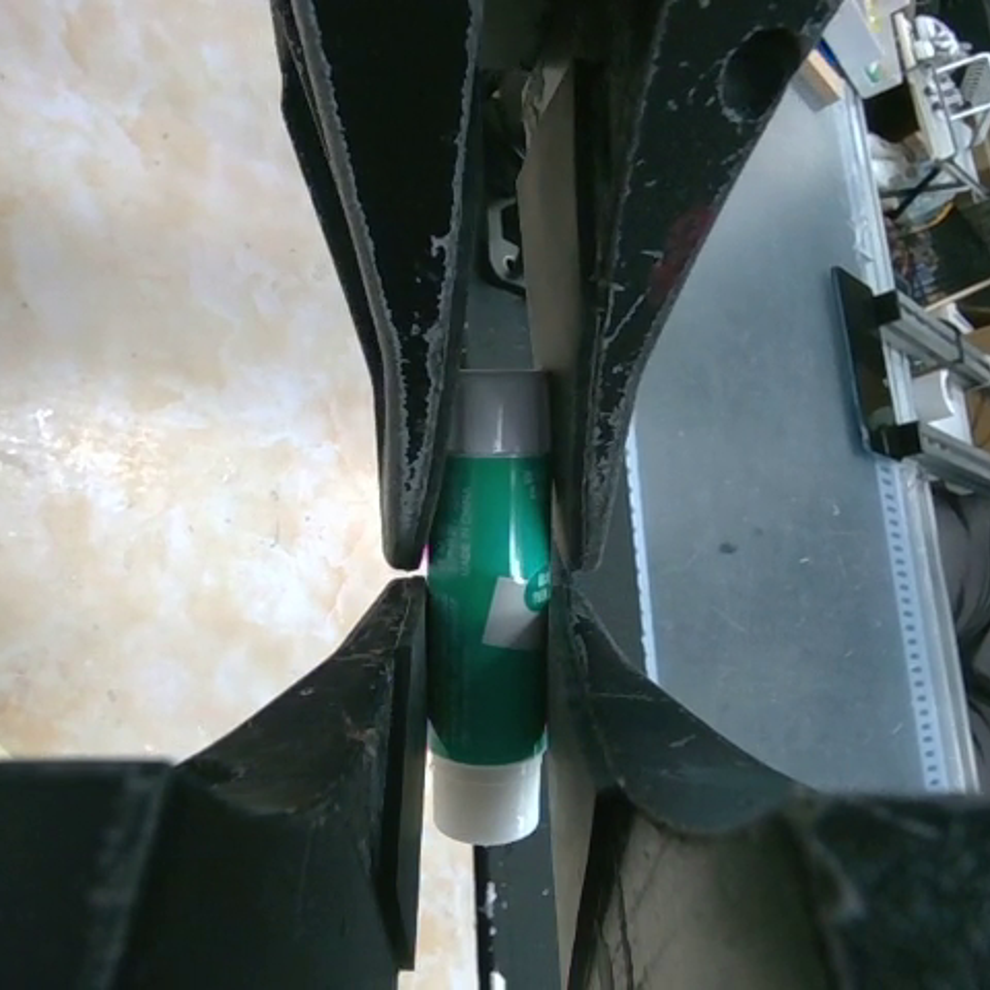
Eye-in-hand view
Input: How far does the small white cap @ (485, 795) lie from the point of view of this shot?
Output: about 13.6 centimeters
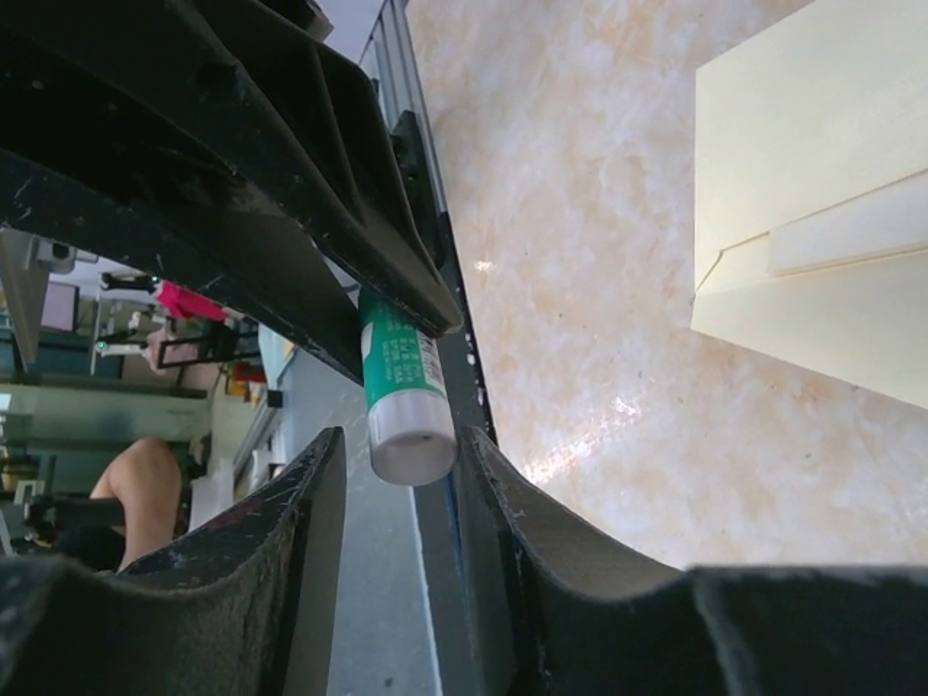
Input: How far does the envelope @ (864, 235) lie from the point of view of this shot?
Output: about 22.1 centimeters
